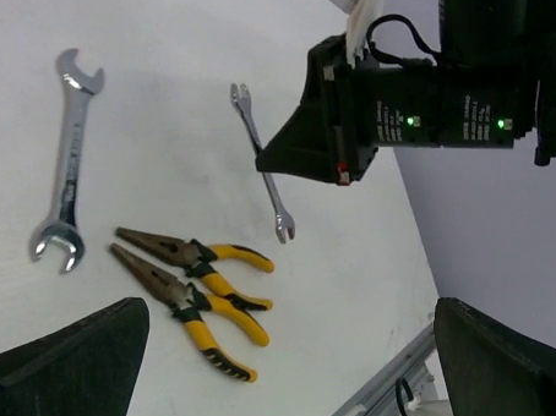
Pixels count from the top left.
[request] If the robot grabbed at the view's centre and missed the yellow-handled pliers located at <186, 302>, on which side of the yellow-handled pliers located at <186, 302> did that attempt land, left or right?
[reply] right
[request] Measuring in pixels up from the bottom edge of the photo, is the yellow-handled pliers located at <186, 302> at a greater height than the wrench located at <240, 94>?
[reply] no
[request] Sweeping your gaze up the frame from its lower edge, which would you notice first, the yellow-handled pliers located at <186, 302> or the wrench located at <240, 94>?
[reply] the yellow-handled pliers
